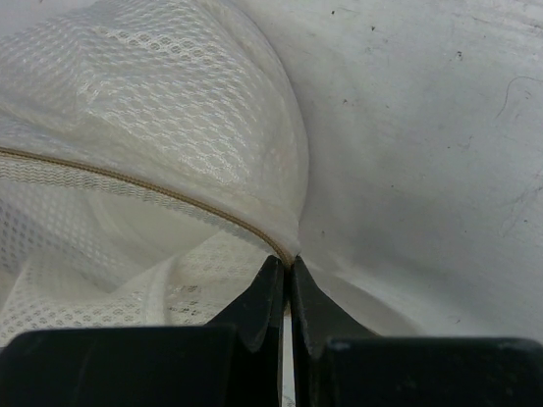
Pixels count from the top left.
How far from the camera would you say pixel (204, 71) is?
Around 0.143 m
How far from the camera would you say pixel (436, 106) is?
Around 0.146 m
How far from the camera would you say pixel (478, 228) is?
Around 0.151 m
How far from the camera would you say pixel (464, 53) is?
Around 0.136 m
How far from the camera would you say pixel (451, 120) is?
Around 0.144 m
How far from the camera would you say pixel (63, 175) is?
Around 0.119 m
